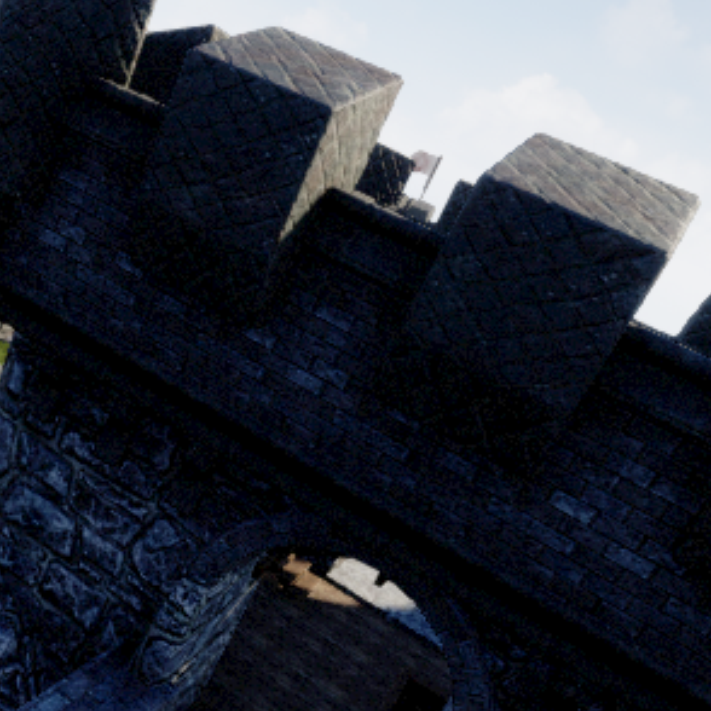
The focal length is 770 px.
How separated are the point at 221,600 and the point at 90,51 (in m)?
5.78

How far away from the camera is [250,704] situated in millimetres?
10765

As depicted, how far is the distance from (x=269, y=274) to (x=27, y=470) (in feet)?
13.5

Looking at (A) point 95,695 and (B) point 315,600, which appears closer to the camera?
(A) point 95,695

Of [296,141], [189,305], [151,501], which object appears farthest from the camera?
[151,501]

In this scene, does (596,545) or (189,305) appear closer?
(596,545)

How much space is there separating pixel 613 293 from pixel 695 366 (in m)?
0.94

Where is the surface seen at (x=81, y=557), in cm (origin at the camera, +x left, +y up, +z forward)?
(316, -232, 831)

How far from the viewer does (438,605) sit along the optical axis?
279 inches

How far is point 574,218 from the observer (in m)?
5.80

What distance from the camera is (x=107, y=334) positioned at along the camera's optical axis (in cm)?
746

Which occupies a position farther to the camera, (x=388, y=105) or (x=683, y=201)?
(x=388, y=105)

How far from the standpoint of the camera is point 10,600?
8.63 m

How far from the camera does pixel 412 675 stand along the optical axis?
13.7m

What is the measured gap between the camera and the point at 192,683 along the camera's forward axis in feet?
30.7

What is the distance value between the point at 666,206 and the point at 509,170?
3.87ft

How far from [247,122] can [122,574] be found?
4893mm

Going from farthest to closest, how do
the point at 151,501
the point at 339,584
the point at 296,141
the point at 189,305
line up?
1. the point at 339,584
2. the point at 151,501
3. the point at 189,305
4. the point at 296,141

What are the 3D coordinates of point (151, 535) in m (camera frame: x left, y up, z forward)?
(2.23, -1.96, 8.03)

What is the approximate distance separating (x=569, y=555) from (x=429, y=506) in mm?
1148

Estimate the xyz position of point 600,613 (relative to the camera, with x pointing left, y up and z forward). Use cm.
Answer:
(-191, -208, 633)

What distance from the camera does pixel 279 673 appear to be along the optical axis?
38.9 feet

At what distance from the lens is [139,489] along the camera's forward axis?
8.03 m
